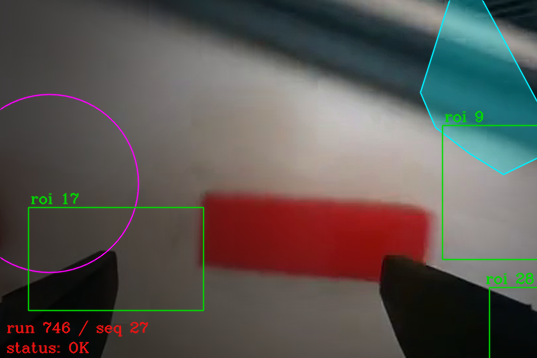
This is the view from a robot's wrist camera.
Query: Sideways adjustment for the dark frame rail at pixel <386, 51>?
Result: Right 4.3 cm
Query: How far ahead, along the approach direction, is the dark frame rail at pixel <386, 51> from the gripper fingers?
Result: Approx. 4.5 cm
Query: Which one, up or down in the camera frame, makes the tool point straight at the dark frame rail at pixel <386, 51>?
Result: Up
